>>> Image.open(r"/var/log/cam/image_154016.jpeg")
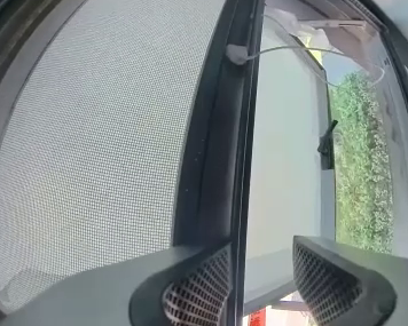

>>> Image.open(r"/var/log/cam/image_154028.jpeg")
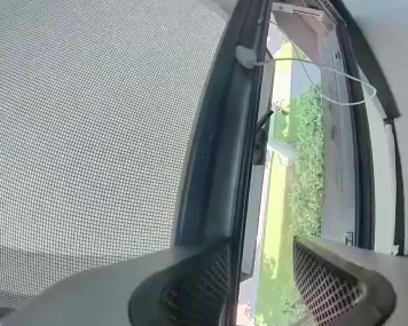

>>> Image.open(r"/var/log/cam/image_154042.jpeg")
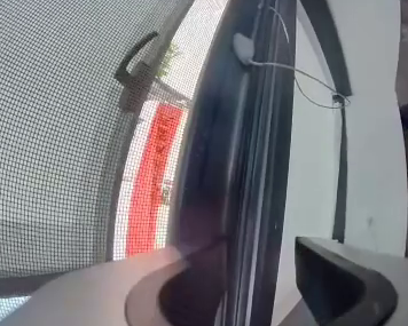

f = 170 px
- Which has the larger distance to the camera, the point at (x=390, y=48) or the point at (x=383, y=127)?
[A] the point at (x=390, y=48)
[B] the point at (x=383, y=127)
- [B]
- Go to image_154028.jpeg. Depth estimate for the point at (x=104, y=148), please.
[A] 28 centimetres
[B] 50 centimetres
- [A]
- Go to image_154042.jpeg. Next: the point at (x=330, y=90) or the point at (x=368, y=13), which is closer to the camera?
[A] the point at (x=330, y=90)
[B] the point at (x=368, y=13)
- [B]
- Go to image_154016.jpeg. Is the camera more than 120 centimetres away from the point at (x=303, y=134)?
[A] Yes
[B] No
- [B]
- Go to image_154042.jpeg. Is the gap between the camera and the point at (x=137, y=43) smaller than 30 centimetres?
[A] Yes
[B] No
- [B]
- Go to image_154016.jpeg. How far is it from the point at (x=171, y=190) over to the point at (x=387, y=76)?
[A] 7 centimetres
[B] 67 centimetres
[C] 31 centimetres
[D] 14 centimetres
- [B]
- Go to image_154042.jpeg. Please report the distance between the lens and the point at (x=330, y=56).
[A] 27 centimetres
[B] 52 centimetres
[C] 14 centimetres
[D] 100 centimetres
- [B]
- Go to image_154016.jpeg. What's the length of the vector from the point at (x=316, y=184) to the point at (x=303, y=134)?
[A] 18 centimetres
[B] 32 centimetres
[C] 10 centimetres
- [A]
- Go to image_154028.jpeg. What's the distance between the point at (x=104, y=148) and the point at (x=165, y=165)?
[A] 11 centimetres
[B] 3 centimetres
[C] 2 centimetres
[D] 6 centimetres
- [A]
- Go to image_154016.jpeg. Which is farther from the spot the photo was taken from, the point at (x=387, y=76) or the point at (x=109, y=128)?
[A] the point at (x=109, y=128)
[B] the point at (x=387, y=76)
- [B]
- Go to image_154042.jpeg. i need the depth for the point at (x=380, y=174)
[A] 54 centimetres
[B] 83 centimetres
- [A]
